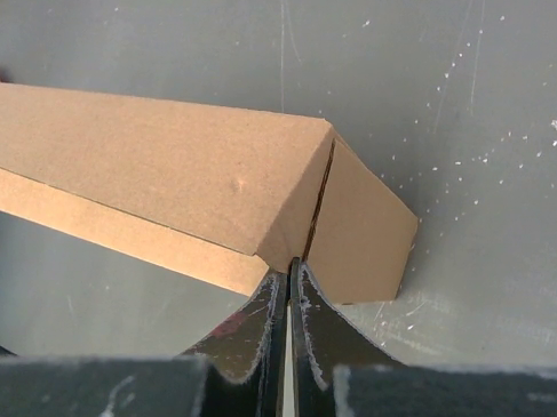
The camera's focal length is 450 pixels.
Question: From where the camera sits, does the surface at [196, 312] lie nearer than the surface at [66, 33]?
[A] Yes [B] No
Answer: A

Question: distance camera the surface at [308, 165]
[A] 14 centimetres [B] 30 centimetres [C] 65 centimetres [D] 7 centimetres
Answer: A

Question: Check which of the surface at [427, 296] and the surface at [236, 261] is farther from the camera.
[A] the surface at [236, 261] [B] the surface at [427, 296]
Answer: B

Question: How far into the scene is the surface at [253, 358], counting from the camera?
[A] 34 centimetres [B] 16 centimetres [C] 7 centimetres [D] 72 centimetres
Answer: C

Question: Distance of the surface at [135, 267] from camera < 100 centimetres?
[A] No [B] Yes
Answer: B

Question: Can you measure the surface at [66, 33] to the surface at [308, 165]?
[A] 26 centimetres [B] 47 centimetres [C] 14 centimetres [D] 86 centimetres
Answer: B

